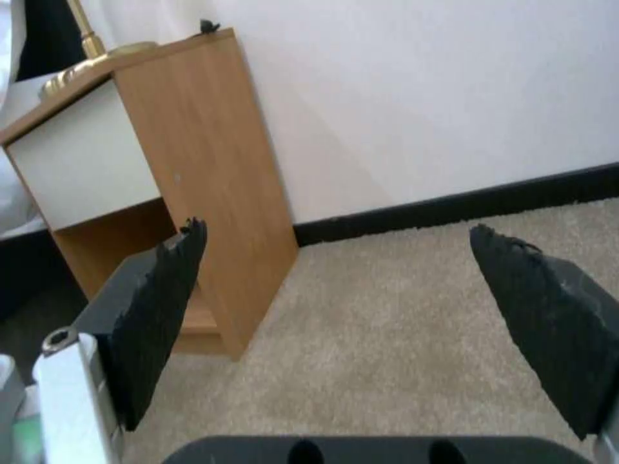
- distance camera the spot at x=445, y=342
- Depth: 46.5cm.
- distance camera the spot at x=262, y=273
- Depth: 70.3cm.
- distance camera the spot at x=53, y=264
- Depth: 76.6cm.
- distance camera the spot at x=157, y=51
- Depth: 51.4cm.
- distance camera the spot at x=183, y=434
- Depth: 51.8cm.
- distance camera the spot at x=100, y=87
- Depth: 46.7cm.
